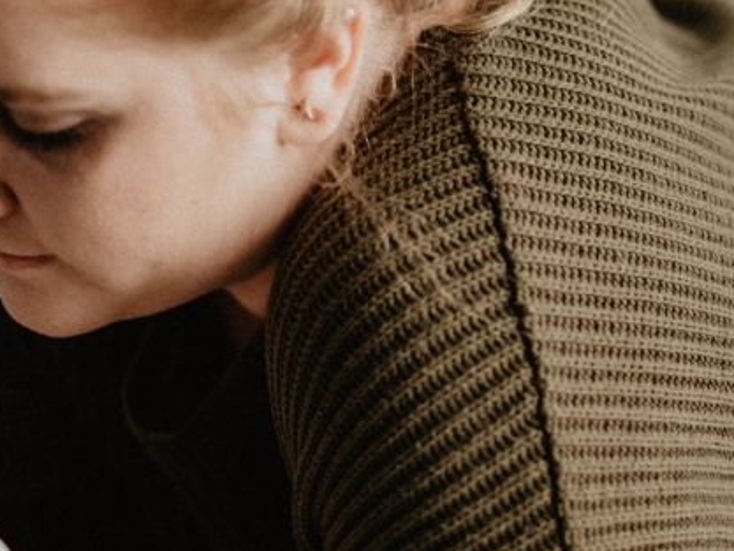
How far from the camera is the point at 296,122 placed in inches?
26.5

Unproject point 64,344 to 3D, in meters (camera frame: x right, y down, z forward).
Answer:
(-0.17, 0.04, 0.88)

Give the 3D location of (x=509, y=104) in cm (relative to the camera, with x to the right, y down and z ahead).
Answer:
(6, -8, 69)

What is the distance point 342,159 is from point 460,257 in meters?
0.08

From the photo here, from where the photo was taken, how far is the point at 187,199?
0.66m

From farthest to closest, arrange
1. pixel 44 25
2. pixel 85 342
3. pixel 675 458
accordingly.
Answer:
1. pixel 85 342
2. pixel 675 458
3. pixel 44 25

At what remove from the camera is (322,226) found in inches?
27.1

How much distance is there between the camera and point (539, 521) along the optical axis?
0.65 m

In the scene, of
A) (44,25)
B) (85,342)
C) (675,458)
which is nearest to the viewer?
(44,25)

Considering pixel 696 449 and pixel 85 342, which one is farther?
pixel 85 342

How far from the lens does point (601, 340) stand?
678 mm

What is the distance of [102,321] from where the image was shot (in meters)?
0.71

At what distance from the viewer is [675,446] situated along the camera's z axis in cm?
70

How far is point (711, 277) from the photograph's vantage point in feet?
2.39

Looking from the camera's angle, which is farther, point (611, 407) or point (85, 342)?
point (85, 342)

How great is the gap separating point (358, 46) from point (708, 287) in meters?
0.20

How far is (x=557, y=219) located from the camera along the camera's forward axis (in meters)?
0.68

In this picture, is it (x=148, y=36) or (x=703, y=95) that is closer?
(x=148, y=36)

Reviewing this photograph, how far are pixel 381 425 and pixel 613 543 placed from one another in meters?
0.11

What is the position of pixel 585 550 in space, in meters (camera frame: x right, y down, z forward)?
(0.09, 0.12, 0.65)

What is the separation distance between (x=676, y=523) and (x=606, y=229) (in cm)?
14

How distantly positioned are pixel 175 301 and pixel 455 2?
0.19 m

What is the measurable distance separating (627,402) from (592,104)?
0.45ft
